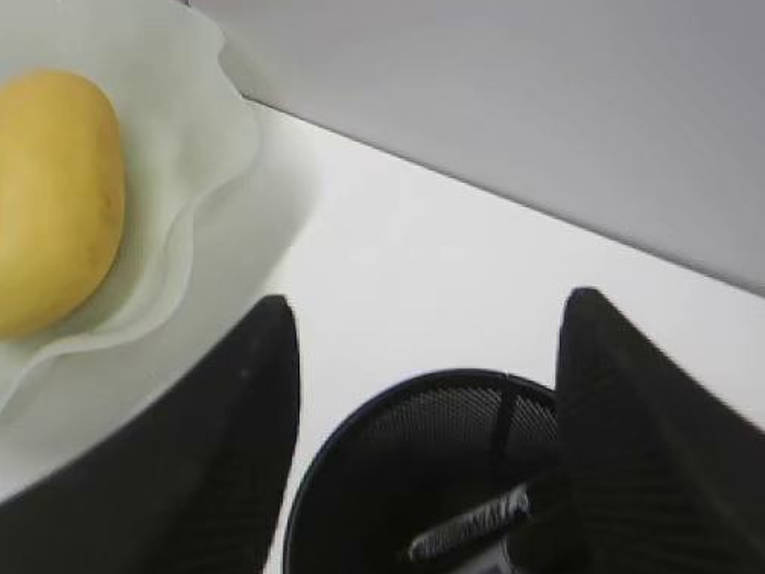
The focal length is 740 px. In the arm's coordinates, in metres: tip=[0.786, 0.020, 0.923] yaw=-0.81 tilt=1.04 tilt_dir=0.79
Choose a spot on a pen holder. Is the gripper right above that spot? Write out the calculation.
Pen holder: at (438, 481)
Where the gripper would land: (443, 473)
Error right in the picture ≈ -0.001 m
Error up in the picture ≈ -0.001 m
Picture right, in the arm's axes = (cos(yaw), sin(yaw)) = (cos(-0.81), sin(-0.81)) = (0.689, -0.724)
Picture up, in the arm's axes = (-sin(yaw), cos(yaw)) = (0.724, 0.689)
Move = error right × picture right + error up × picture up = -0.001 × (0.689, -0.724) + (-0.001) × (0.724, 0.689) = (-0.001, 0.000) m
Goal = tip + move = (0.786, 0.020) + (-0.001, 0.000) = (0.785, 0.020) m
Distance to move = √((-0.001)² + 0.000²) = 0.001 m
Lined up (within 0.02 m)? 0.001 < 0.02, so yes
